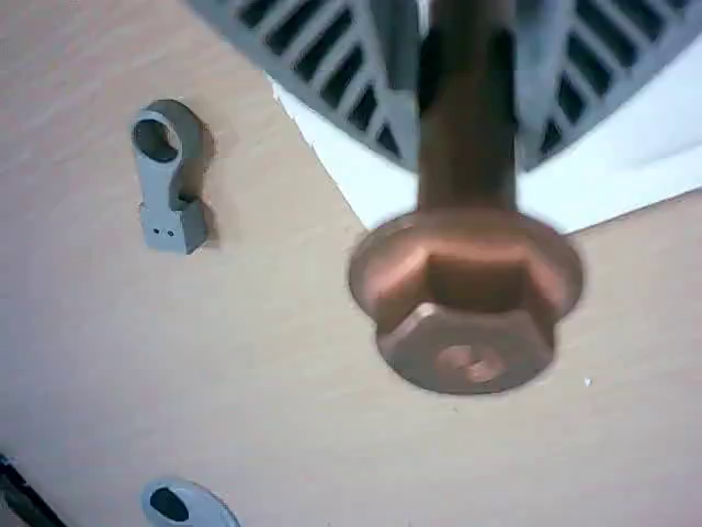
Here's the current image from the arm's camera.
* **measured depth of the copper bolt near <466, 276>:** 6.4 centimetres.
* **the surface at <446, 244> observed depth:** 6.6 centimetres.
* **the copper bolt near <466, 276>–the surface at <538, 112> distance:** 3.1 centimetres.
